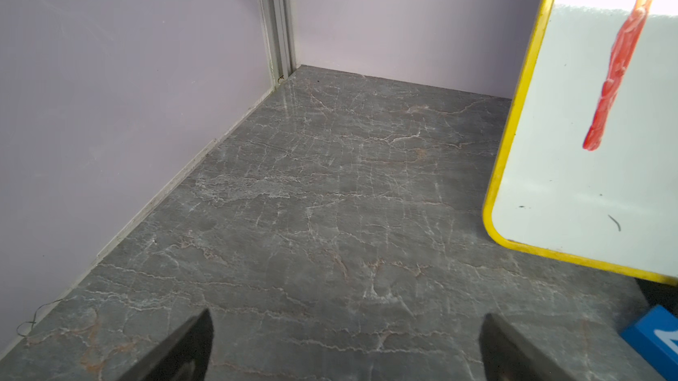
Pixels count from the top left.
Prompt: What's the forward offset of the block at pixel column 657, row 336 from the fingertips along the tool axis in m?
Response: 0.042 meters

Prompt: Could you tell me how far to the left or right the whiteboard at pixel column 606, row 189 is from the fingers in m?
Response: right 0.175 meters

Prompt: Tell me whether the jaws would still fall short of the whiteboard at pixel column 606, row 189 once pushed 0.07 meters along their axis.
Response: yes

Prompt: Does the block at pixel column 657, row 336 appear on the left or right relative to the tool tip?
Response: right

